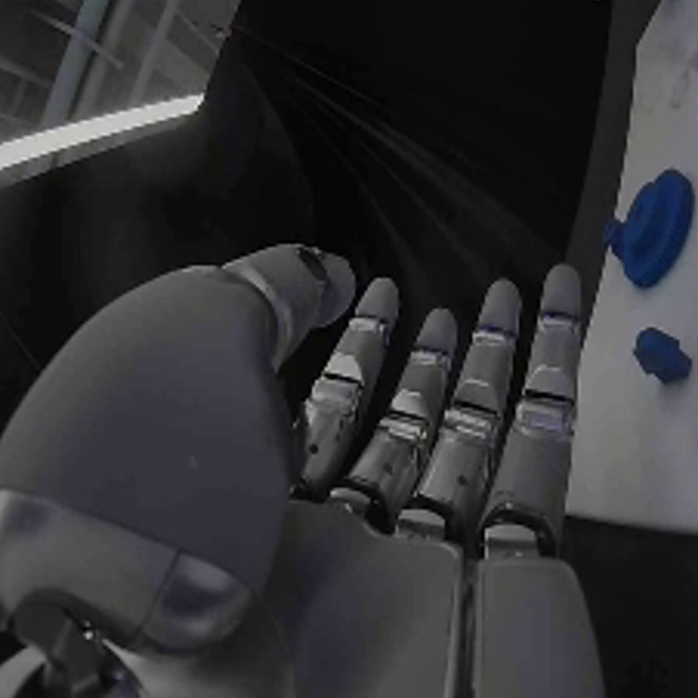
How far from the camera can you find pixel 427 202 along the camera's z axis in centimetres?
127.6

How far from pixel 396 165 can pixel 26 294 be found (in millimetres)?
1122

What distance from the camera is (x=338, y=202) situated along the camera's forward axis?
50.08 inches

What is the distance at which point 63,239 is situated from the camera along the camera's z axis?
895 mm

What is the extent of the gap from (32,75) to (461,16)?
251.4 cm

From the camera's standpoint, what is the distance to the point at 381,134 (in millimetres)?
1357

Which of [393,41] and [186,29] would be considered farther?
[186,29]

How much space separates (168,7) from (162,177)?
7.491 ft

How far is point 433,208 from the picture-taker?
126.9 centimetres

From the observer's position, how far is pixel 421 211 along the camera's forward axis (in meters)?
1.26

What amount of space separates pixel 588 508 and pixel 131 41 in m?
3.42

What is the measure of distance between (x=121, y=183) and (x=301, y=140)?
617 mm

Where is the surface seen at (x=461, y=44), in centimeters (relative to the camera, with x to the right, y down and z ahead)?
(40.8, -76.8, 123.2)

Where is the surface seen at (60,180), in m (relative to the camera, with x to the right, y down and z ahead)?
(-0.827, -0.375, 0.975)

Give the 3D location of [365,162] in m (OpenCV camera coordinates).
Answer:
(0.067, -0.481, 1.326)

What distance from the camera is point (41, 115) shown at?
2050 millimetres

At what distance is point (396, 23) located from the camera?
130.5cm

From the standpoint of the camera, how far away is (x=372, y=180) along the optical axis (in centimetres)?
129.9

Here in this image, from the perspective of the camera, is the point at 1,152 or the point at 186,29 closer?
the point at 1,152

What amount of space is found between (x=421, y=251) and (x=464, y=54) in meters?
0.55
